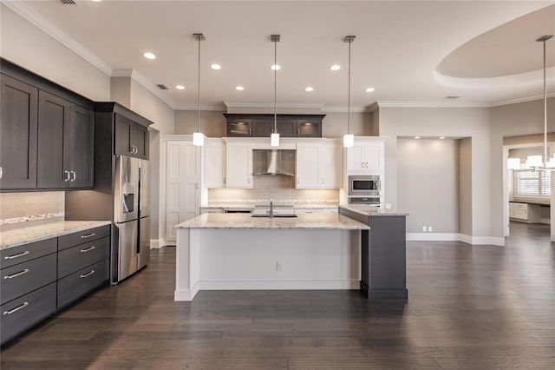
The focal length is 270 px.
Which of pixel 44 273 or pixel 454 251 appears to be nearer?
pixel 44 273

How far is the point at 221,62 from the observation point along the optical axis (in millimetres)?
4156

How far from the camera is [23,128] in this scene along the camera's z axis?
8.53 feet

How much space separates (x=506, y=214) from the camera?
6645mm

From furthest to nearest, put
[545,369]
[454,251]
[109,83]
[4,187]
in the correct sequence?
[454,251] > [109,83] > [4,187] > [545,369]

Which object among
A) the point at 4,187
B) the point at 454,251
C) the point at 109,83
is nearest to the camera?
the point at 4,187

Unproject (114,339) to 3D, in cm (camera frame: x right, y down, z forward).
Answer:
(-144, 135, 239)

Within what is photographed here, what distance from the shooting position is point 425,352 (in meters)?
2.23

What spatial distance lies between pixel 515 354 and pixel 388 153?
4.43 metres

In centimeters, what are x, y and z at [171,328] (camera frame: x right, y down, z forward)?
(-100, 135, 257)

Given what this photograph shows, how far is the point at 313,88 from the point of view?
5285 mm

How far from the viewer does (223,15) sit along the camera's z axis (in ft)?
9.82

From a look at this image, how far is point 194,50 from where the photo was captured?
150 inches

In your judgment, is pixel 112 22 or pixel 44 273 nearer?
pixel 44 273

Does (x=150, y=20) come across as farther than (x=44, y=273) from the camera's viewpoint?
Yes

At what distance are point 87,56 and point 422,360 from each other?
529 cm

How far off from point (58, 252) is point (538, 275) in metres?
6.33

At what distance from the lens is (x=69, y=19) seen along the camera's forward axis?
122 inches

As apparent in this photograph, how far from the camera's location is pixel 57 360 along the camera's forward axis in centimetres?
210

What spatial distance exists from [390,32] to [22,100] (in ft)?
13.1

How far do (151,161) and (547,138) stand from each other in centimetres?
856

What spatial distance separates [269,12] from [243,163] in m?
3.45

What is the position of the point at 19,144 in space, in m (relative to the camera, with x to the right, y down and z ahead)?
(-2.43, -0.38, 2.56)
